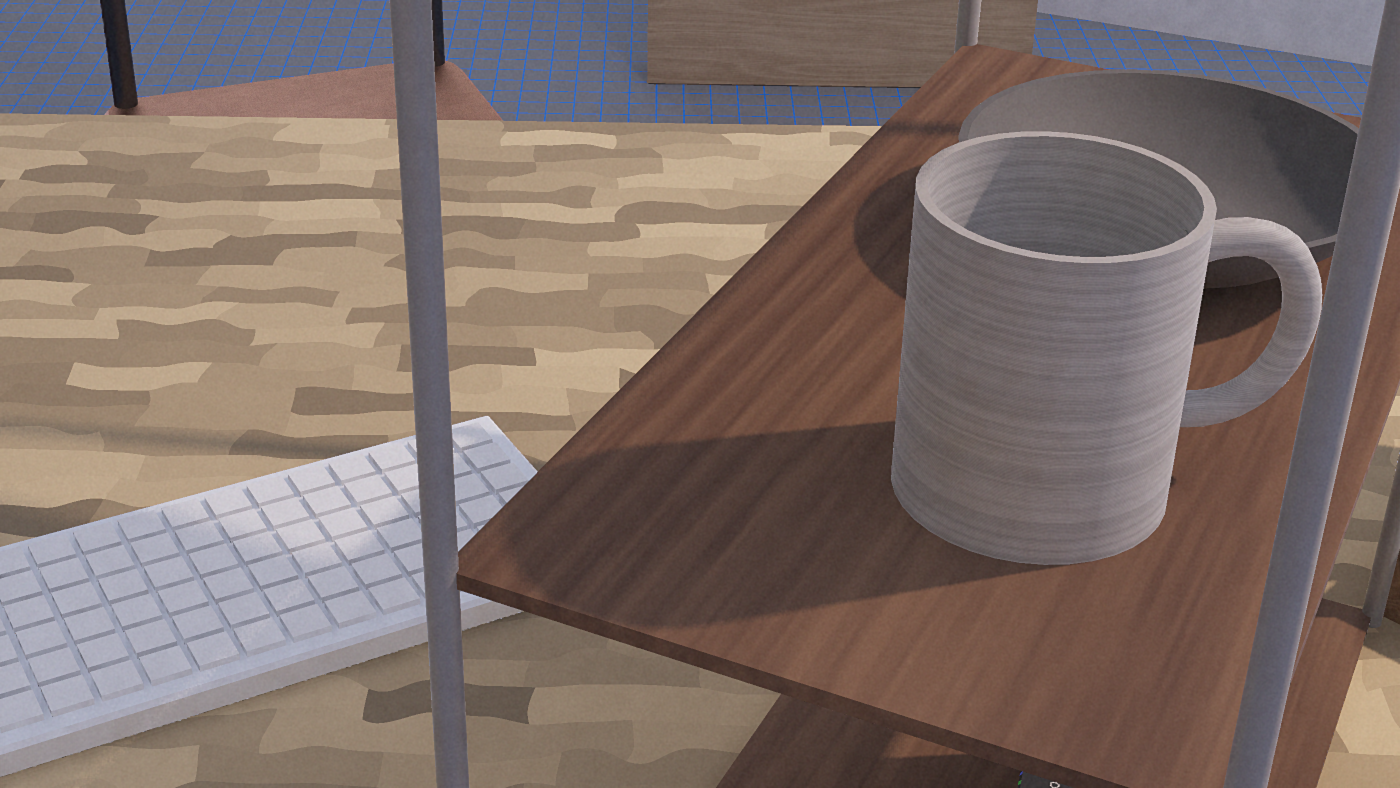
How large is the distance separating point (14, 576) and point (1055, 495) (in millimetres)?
499

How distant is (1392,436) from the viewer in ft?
3.248

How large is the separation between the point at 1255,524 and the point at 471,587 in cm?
20.4

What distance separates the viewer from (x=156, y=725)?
788 millimetres

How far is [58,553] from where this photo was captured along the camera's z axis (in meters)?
0.857

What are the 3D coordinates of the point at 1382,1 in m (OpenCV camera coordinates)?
(1.256, -0.722, 3.791)

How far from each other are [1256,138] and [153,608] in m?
0.461

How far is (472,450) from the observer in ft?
3.053

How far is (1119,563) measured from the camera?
523mm

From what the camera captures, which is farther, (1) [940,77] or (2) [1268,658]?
(1) [940,77]

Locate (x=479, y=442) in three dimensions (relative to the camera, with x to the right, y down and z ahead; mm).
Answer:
(-100, 22, 937)

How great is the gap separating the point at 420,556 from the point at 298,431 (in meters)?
0.142

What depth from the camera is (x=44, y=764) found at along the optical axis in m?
0.772

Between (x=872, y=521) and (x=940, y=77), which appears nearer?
(x=872, y=521)

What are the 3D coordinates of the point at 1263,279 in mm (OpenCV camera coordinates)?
(171, -35, 626)

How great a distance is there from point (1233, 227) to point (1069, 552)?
9.1 cm

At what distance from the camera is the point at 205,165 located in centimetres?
121.6

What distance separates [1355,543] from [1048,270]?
0.492 meters

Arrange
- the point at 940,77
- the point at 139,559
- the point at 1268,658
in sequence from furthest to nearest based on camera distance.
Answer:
the point at 139,559 → the point at 940,77 → the point at 1268,658

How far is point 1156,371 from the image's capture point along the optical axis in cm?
50.0

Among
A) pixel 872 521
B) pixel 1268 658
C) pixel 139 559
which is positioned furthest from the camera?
pixel 139 559

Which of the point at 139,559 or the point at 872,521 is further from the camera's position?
the point at 139,559

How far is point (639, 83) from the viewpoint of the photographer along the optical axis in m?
3.707
